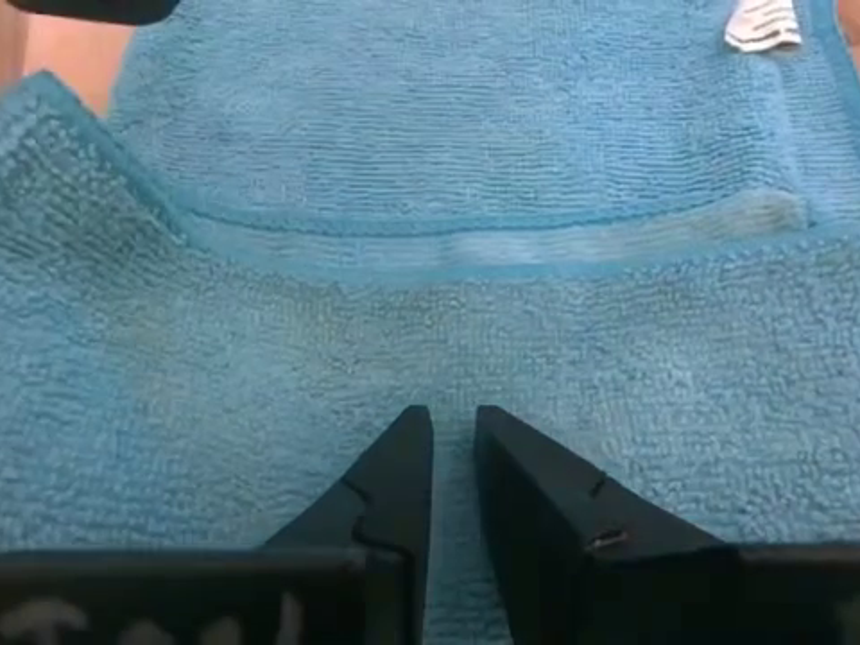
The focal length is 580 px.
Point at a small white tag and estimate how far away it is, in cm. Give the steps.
Pixel: (762, 27)
Endpoints: (728, 25), (798, 25)
Apparent size = 798 − 728 = 70 px
Real size ≈ 1.9 cm
Distance = focal length × real size / apparent size = 580 × 1.9 / 70 = 15.7 cm
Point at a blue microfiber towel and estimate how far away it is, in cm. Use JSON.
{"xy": [113, 382], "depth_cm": 11.0}
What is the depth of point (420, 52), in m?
0.168
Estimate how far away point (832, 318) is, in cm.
11.4
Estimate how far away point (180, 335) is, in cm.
11.9
